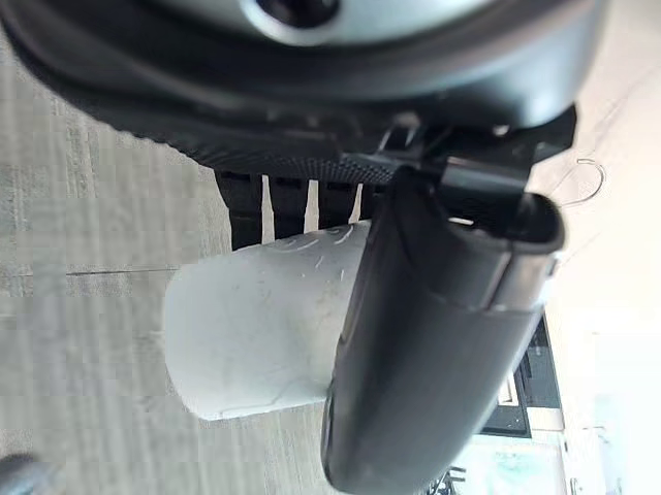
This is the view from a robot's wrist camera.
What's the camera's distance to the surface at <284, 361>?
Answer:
9.2 cm
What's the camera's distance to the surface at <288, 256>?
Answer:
10.3 cm
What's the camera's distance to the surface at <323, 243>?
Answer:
10.6 cm
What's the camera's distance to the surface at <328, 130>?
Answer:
5.8 cm
